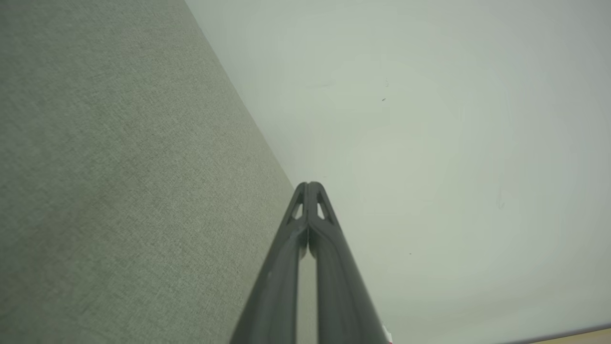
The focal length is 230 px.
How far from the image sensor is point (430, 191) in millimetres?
631

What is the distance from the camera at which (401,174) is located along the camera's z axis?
60.9 centimetres

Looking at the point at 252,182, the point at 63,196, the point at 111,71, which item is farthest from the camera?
the point at 252,182

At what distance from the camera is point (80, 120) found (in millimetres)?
135

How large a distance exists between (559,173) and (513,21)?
1.372ft

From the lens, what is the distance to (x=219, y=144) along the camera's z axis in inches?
9.81

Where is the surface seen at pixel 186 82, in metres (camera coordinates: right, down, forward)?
(-0.119, -0.084, 0.235)

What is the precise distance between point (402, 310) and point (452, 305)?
18.6 cm

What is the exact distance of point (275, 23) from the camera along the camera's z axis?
0.448 m

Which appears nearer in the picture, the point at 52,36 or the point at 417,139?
the point at 52,36

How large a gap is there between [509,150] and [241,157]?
63.1cm

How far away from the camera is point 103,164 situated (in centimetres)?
13.9

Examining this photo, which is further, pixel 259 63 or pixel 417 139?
pixel 417 139

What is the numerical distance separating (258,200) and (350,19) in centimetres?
38.1

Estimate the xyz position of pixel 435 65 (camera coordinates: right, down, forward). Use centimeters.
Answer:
(26.8, -20.1, 46.5)

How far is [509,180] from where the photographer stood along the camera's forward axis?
0.586m

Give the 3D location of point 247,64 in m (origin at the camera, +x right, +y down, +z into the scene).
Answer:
(-0.121, -0.214, 0.495)

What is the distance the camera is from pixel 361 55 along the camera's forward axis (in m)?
0.467

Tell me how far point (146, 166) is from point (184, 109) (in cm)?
7.5

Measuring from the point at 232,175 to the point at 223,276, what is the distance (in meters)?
0.101

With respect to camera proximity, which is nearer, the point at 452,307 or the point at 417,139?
the point at 417,139

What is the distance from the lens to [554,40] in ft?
1.331

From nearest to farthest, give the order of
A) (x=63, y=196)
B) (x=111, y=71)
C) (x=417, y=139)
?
(x=63, y=196), (x=111, y=71), (x=417, y=139)
